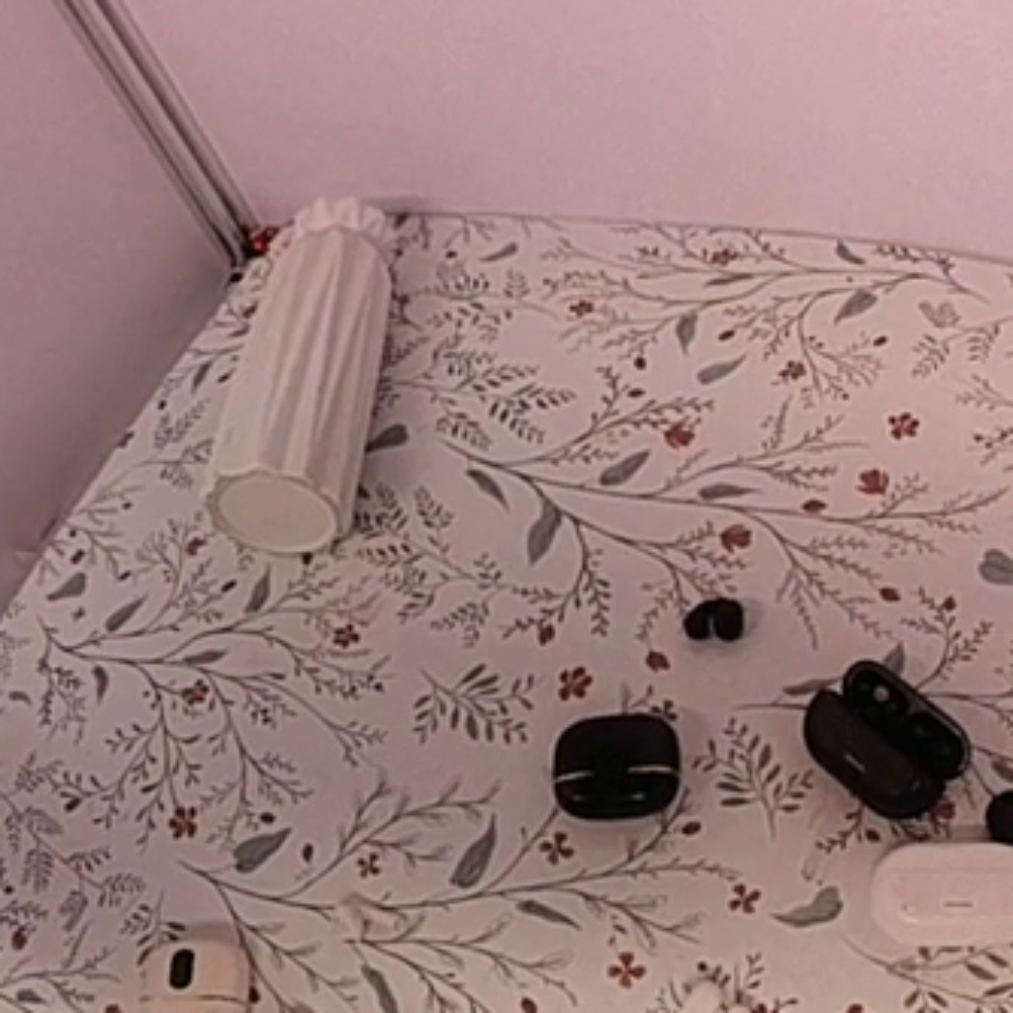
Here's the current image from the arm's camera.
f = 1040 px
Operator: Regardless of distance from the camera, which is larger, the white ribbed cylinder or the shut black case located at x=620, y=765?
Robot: white ribbed cylinder
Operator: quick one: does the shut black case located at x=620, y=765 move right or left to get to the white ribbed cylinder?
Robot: left
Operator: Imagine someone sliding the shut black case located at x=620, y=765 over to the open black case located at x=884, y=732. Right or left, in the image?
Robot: right
